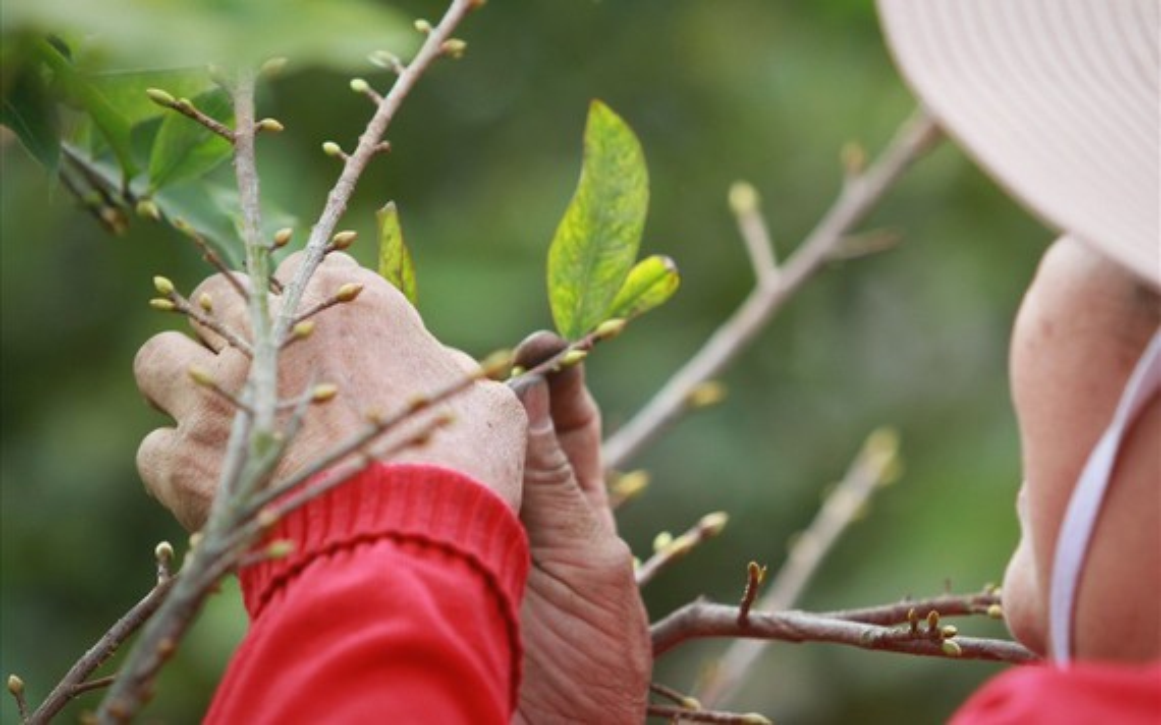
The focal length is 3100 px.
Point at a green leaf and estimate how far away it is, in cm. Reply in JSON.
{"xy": [597, 225], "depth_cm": 98.2}
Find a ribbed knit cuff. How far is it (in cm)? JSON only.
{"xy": [402, 522], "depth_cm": 87.4}
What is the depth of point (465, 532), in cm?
88.3
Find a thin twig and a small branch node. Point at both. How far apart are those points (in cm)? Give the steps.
Thin twig: pixel (817, 630), depth ≈ 96.8 cm
Small branch node: pixel (190, 113), depth ≈ 93.4 cm
Offset across the image ≈ 24.9 cm
Depth offset = 96.8 - 93.4 = 3.4 cm
Total distance = √(offset across the image² + depth offset²) = √(24.9² + 3.4²) = 25.1 cm
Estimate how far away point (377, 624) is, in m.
0.84
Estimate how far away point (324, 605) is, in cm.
84.7
